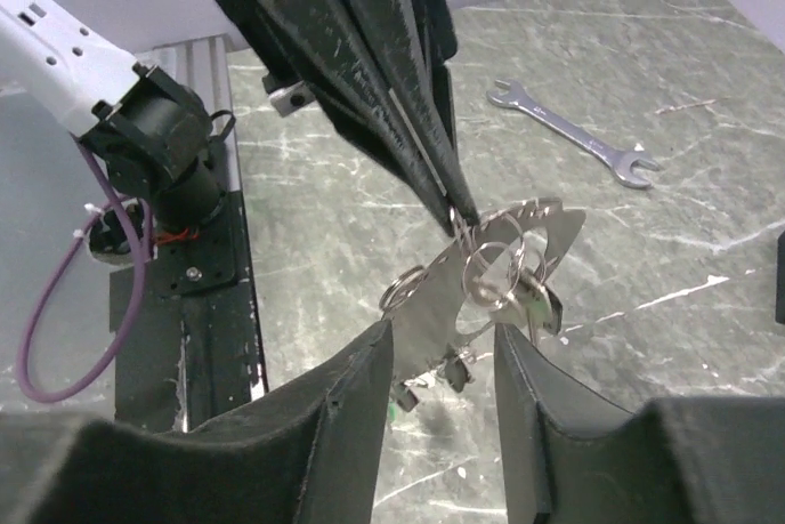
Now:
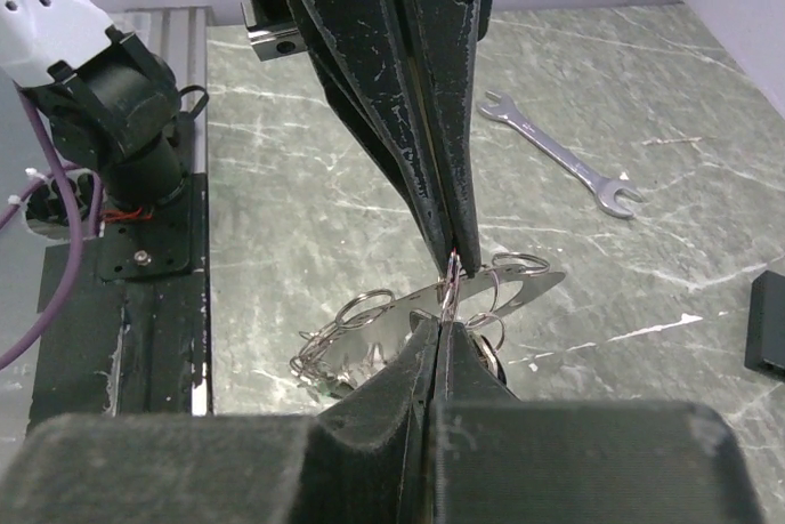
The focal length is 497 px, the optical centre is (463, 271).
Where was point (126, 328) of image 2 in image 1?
[186, 338]
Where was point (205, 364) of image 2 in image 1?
[260, 365]
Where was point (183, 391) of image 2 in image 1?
[242, 390]
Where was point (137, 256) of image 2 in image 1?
[189, 272]
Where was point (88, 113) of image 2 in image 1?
[133, 143]
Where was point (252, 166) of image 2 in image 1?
[282, 178]
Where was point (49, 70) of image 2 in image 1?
[93, 110]
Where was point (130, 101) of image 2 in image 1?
[166, 125]
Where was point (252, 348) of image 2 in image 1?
[300, 347]
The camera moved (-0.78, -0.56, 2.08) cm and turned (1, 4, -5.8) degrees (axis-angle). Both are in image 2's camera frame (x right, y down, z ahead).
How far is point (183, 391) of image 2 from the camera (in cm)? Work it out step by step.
In image 1: (242, 390)
Lens distortion: small
Without the rotation = (242, 390) rotated by (-1, -4, 5.8) degrees = (186, 378)
Shift in y = 378 - 391 = -13 px
Pixels from centre = 378 - 271 = 107 px
Depth = (focal length * move down - pixels from centre * move ahead) / shift = (497 * (-0.56) - 107 * 2.08) / (-13) = (-278.32 - 222.56) / (-13) = -500.88 / (-13) = 38.5 cm
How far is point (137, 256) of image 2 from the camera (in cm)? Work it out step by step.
In image 1: (189, 272)
Lens distortion: small
Without the rotation = (189, 272) rotated by (-1, -4, 5.8) degrees = (143, 250)
Shift in x = 143 - 137 = 6 px, too small to triangulate
Depth ≈ 41.6 cm
